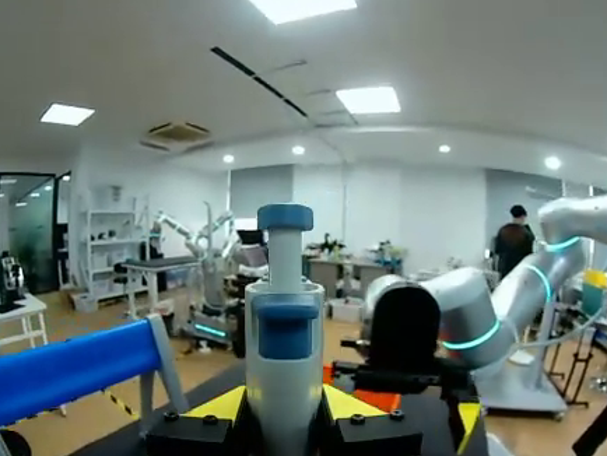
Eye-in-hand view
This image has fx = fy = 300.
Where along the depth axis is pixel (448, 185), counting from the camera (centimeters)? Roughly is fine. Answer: 484 centimeters.
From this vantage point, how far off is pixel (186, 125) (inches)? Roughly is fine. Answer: 145 inches.
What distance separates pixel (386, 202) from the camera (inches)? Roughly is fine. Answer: 206 inches.
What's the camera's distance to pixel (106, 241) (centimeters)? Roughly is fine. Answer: 379 centimeters.
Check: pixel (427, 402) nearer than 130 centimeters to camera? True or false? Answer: True.
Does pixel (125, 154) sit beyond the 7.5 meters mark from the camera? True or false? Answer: False.
